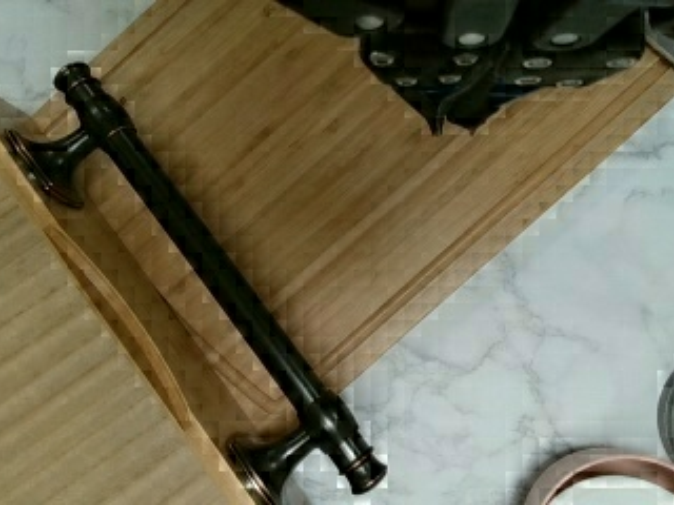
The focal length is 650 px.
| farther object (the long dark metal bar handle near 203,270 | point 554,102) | point 554,102 |
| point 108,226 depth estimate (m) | 0.454 |
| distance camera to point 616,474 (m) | 0.430 |
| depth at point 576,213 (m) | 0.455 |
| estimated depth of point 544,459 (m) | 0.446 |
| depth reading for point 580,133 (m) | 0.451 |
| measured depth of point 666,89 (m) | 0.453 |
